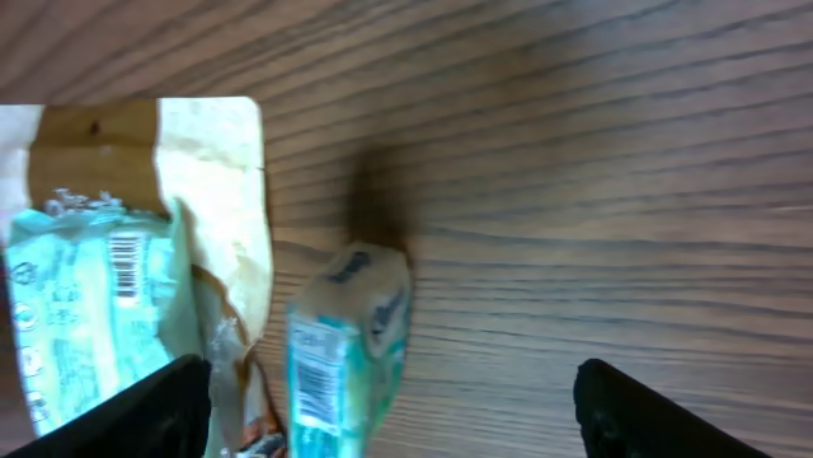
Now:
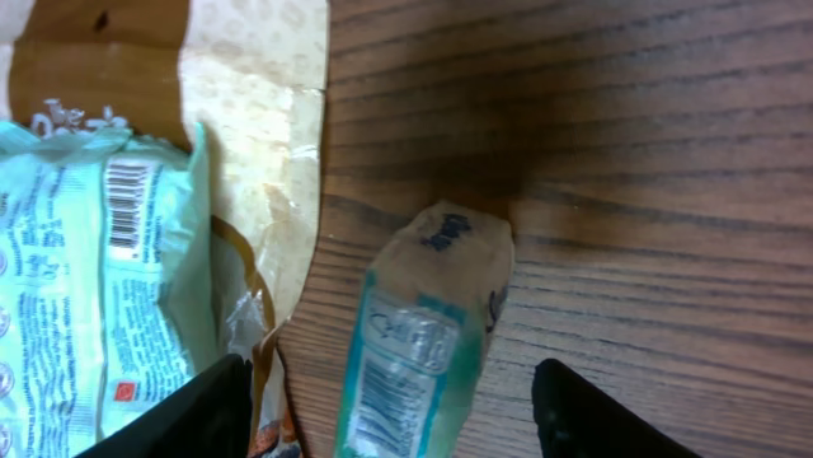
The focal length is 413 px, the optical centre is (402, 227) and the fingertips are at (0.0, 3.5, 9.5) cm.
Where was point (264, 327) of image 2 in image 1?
[241, 345]
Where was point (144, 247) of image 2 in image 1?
[143, 296]
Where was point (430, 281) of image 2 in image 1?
[326, 306]
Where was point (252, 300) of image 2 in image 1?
[229, 326]
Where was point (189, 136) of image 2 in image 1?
[168, 209]
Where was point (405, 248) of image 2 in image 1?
[315, 284]
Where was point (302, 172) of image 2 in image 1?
[255, 228]
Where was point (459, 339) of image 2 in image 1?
[346, 341]
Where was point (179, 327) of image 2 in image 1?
[174, 352]
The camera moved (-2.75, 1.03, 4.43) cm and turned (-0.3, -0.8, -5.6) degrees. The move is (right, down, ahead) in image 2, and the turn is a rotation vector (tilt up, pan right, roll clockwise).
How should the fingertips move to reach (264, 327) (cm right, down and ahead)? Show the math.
In image 1: (241, 345)
Lens distortion: small
Without the rotation = (241, 345) rotated by (0.3, 0.8, 5.6) degrees = (237, 326)
Shift in x = 237 - 264 = -27 px
Pixels from centre = 237 - 402 = -165 px
Depth = (focal length · move right - pixels from centre · move ahead) / shift = (413 · (-2.75) - (-165) · 4.43) / (-27) = (-1135.75 - (-730.95)) / (-27) = -404.8 / (-27) = 15.0 cm
Right of the camera = (x - centre x) · depth / focal length = (264 - 402) · 15.0 / 413 = -5.0 cm
Down from the camera = (y - centre y) · depth / focal length = (327 - 227) · 15.0 / 413 = 3.6 cm
Offset = (right, down, depth) - fingertips = (-5.0, 3.6, 15.0) - (0.0, 3.5, 9.5) = (-5.0, 0.1, 5.5) cm
Is that point where the fingertips would close? no
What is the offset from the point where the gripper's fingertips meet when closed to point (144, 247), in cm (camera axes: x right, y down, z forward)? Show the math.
In image 1: (143, 296)
Lens distortion: small
Without the rotation = (143, 296) rotated by (0.3, 0.8, 5.6) degrees = (146, 268)
Shift in y = 268 - 247 = 21 px
Pixels from centre = 268 - 227 = 41 px
Depth = (focal length · move down - pixels from centre · move ahead) / shift = (413 · 1.03 - 41 · 4.43) / 21 = (425.39 - 181.63) / 21 = 243.76 / 21 = 11.6 cm
Right of the camera = (x - centre x) · depth / focal length = (144 - 402) · 11.6 / 413 = -7.2 cm
Down from the camera = (y - centre y) · depth / focal length = (247 - 227) · 11.6 / 413 = 0.6 cm
Offset = (right, down, depth) - fingertips = (-7.2, 0.6, 11.6) - (0.0, 3.5, 9.5) = (-7.2, -2.9, 2.1) cm
Is that point where the fingertips would close? no
